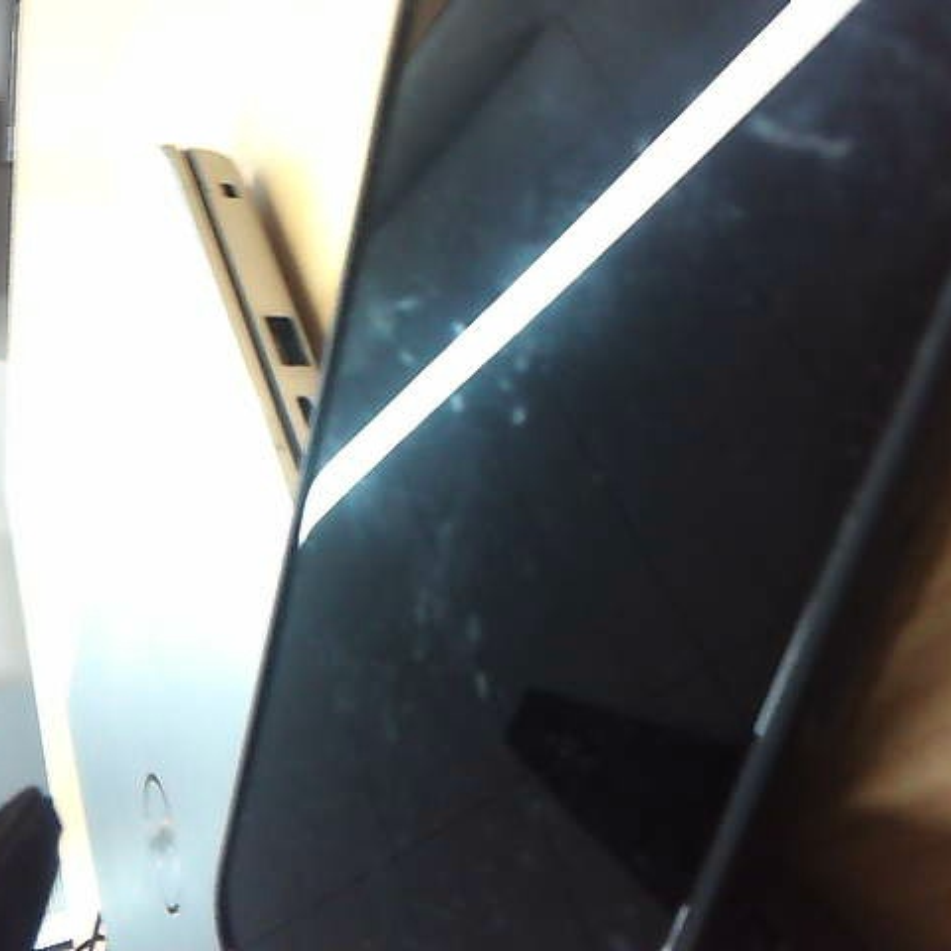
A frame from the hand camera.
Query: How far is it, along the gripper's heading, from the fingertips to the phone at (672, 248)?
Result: 0.5 inches
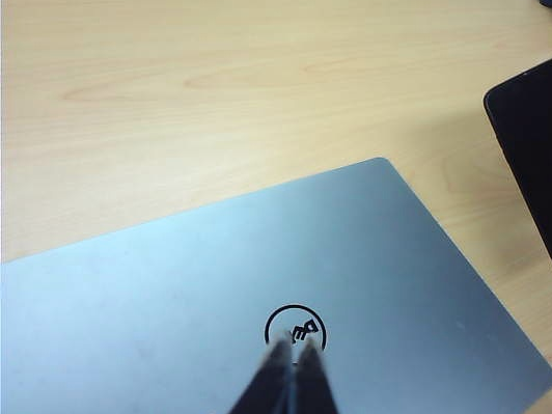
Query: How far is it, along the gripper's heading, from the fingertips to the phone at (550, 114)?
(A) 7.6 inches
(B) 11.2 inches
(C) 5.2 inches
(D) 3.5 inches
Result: B
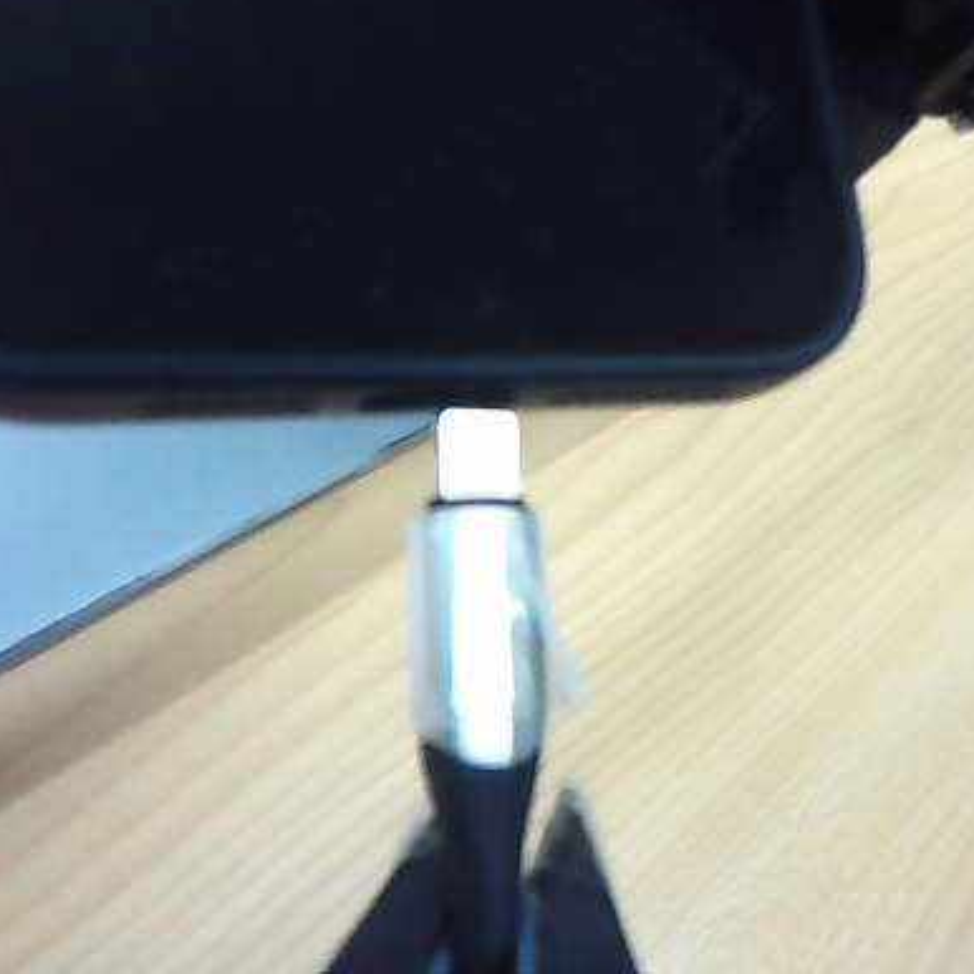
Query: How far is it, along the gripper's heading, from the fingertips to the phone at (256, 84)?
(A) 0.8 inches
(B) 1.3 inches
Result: A
